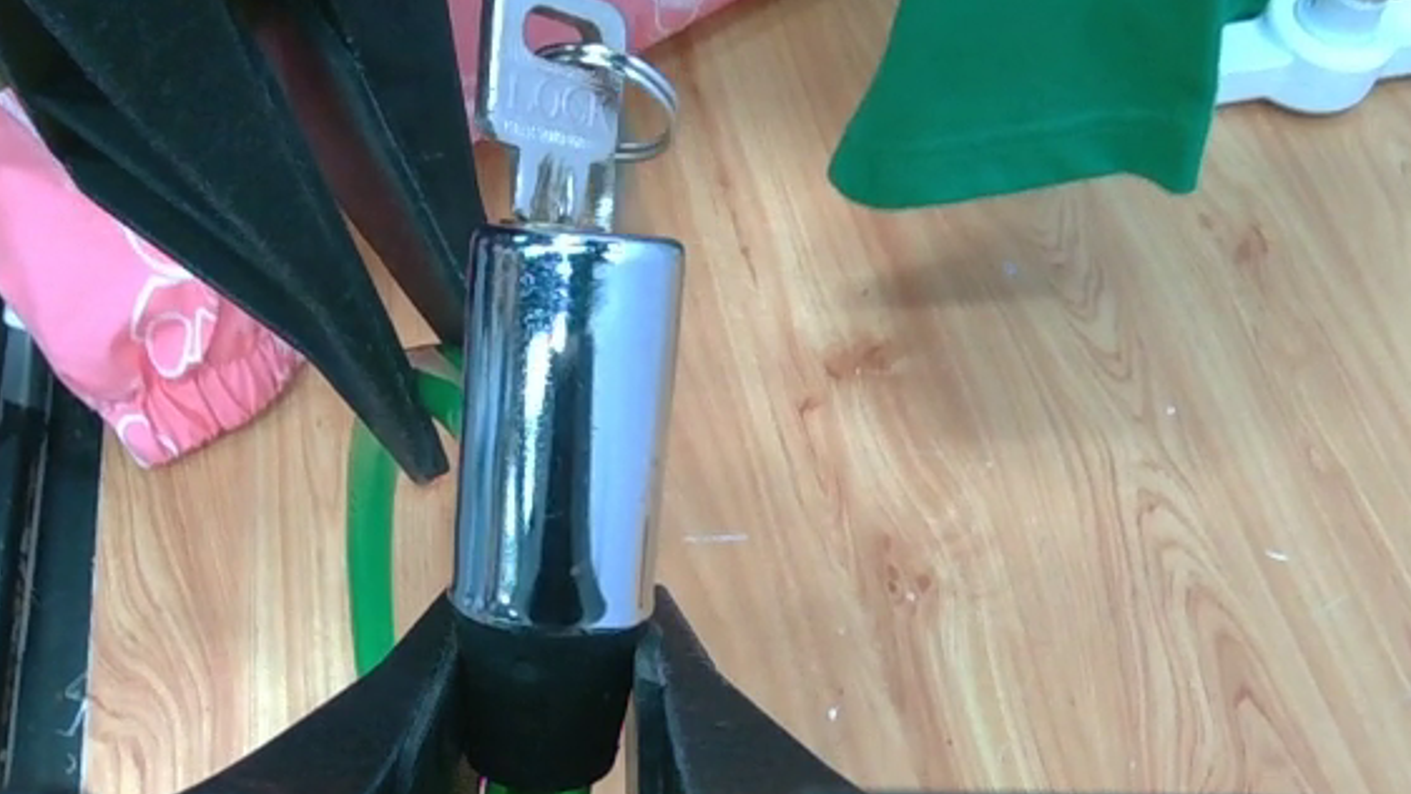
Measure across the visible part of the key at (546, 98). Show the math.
True size ≈ 1.5 cm
Opposite edges: (477, 94), (620, 104)
Size in the image = sqrt((620 - 477)^2 + (104 - 94)^2) = 143 px
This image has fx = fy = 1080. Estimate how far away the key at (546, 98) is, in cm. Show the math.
Depth = focal length * true size / size in the image = 1080 * 1.5 / 143 = 11.3 cm
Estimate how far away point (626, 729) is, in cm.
9.2
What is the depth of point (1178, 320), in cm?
43.0
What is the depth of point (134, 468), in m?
0.38
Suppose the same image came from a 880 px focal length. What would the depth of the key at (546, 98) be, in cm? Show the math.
Depth = focal length * true size / size in the image = 880 * 1.5 / 143 = 9.2 cm
